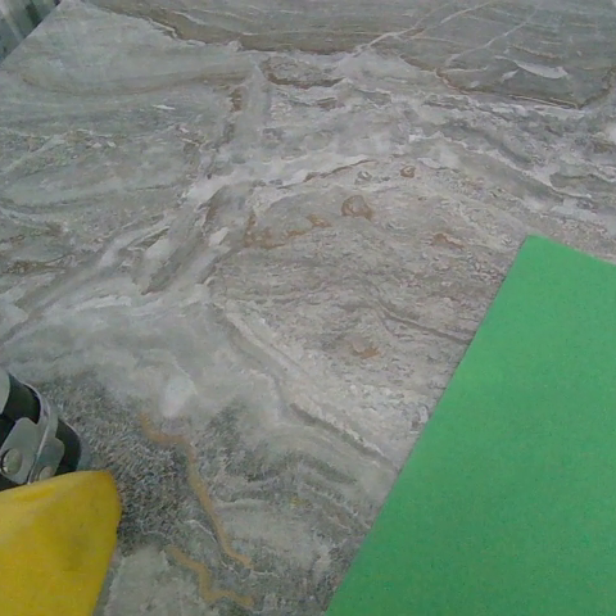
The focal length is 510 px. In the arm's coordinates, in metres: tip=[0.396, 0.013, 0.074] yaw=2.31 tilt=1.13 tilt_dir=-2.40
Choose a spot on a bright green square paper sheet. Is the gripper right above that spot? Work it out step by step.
Bright green square paper sheet: at (584, 435)
Where the gripper would land: (369, 570)
Offset right in the image ≈ 0.068 m
Offset up in the image ≈ 0.038 m
Image right, in the arm's axes = (cos(yaw), sin(yaw)) = (cos(2.31), sin(2.31)) = (-0.674, 0.739)
Image up, in the arm's axes = (-sin(yaw), cos(yaw)) = (-0.739, -0.674)
Move = offset right * image right + offset up * image up = 0.068 * (-0.674, 0.739) + 0.038 * (-0.739, -0.674) = (-0.074, 0.025) m
Goal = tip + move = (0.396, 0.013) + (-0.074, 0.025) = (0.322, 0.038) m
Distance to move = sqrt((-0.074)^2 + 0.025^2) = 0.078 m
Lined up (within 0.02 m)? 0.078 >= 0.02, so no
